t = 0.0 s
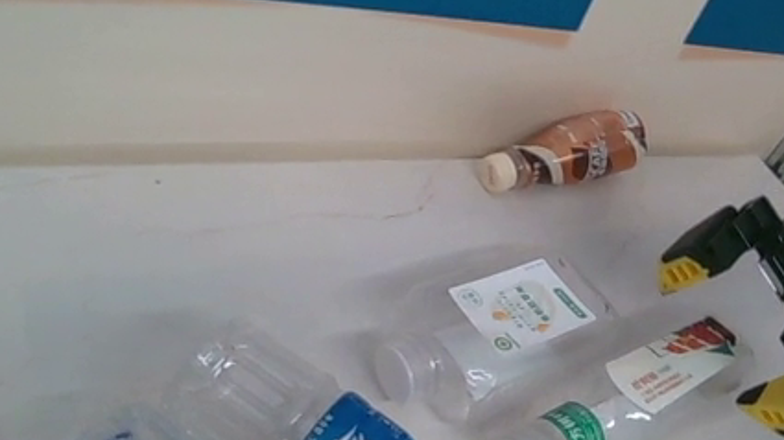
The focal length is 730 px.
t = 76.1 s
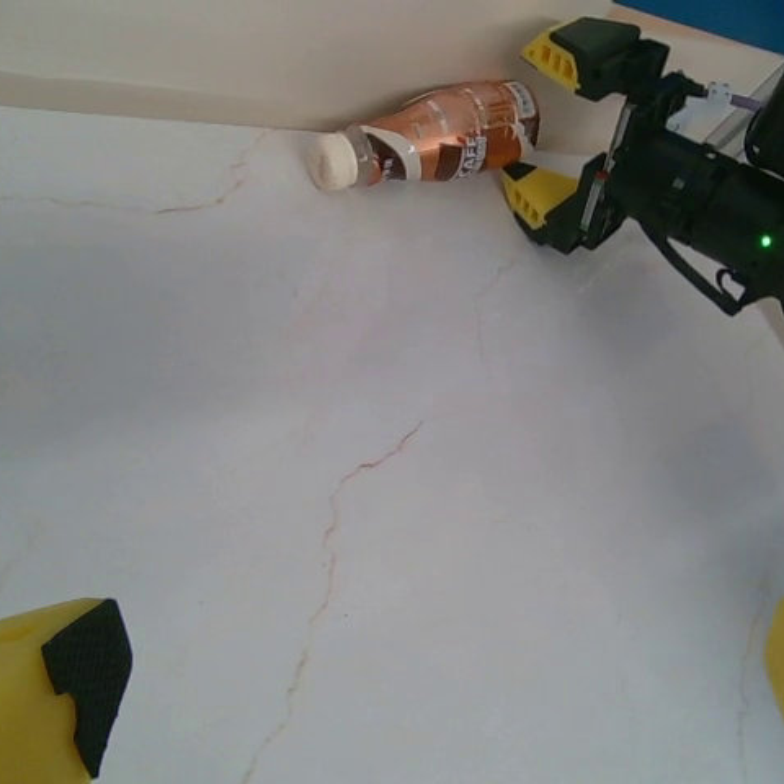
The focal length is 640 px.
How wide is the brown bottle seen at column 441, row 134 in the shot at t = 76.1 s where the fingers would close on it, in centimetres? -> about 5.6 cm
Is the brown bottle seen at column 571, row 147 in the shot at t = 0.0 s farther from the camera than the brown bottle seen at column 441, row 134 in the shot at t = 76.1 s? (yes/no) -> yes
